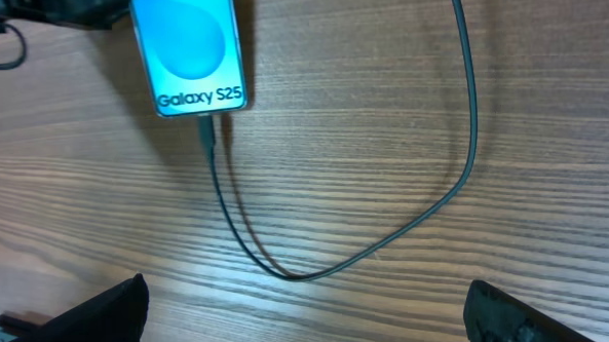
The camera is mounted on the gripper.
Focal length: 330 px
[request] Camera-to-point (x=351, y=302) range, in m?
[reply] About 0.263 m
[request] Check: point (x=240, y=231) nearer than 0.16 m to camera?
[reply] No
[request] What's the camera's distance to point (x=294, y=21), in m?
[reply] About 0.236 m
